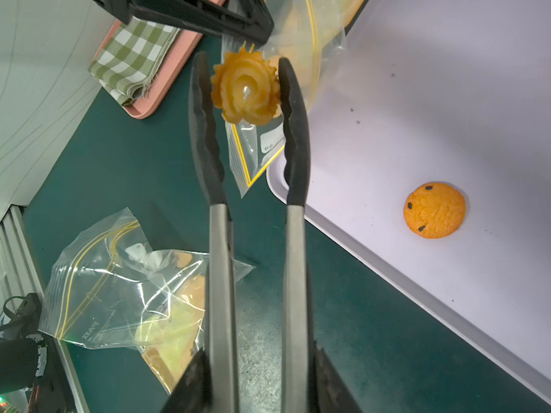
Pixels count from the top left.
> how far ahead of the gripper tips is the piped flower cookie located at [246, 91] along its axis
7 centimeters
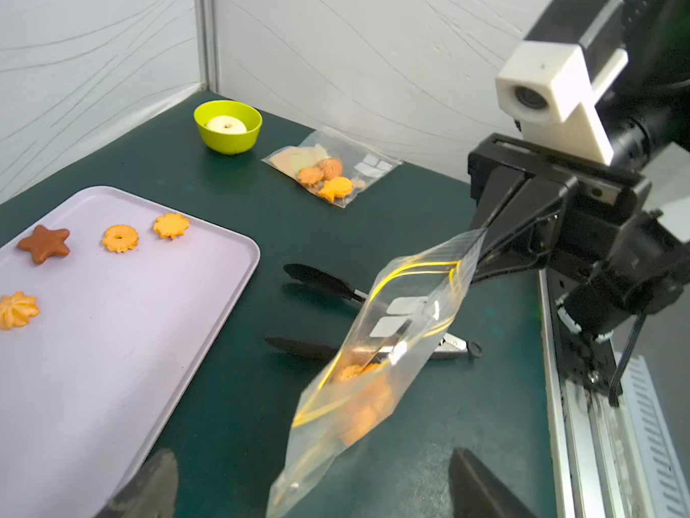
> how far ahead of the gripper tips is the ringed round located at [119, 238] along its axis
34 centimeters
